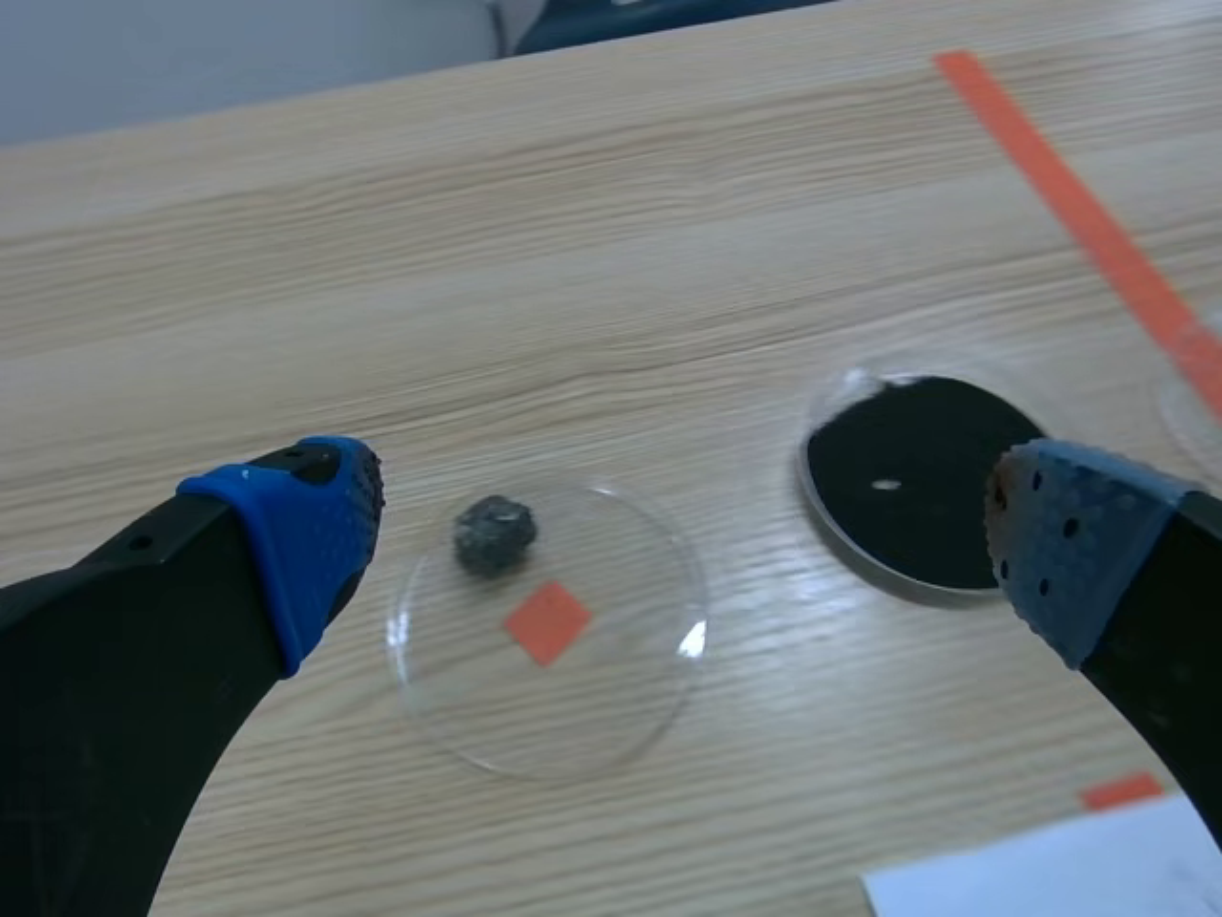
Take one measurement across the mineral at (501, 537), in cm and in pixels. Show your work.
Physical size ≈ 2.4 cm
Edges: (453, 537), (535, 537)
Size in pixels = 535 − 453 = 82 px
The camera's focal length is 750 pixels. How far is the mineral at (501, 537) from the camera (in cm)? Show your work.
Distance from the camera = focal length × physical size / size in pixels = 750 × 2.4 / 82 = 22.0 cm
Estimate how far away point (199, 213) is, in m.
0.329
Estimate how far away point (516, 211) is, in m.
0.316
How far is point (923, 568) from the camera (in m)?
0.217
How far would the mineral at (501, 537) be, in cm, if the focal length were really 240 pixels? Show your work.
Distance from the camera = focal length × physical size / size in pixels = 240 × 2.4 / 82 = 7.0 cm
